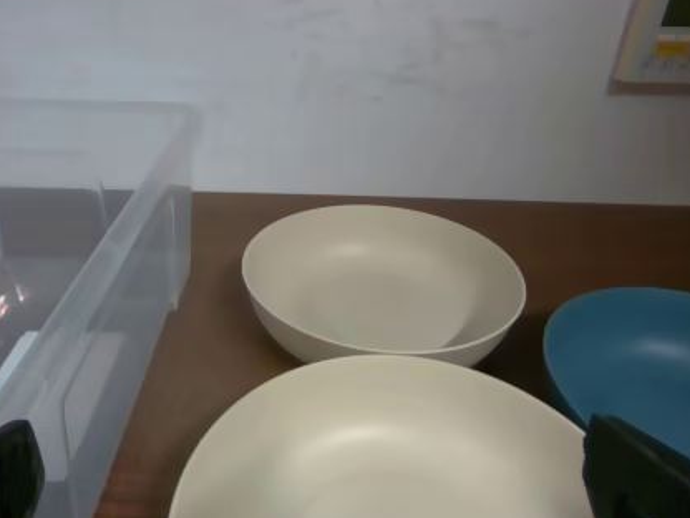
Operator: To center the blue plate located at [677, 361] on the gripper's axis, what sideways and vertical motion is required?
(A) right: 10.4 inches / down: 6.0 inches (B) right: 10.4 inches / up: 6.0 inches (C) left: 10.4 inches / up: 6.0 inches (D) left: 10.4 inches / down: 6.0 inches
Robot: (A) right: 10.4 inches / down: 6.0 inches
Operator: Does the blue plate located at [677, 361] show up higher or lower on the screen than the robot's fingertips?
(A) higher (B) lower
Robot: (A) higher
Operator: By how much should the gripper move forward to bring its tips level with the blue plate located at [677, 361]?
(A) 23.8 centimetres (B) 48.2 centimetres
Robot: (A) 23.8 centimetres
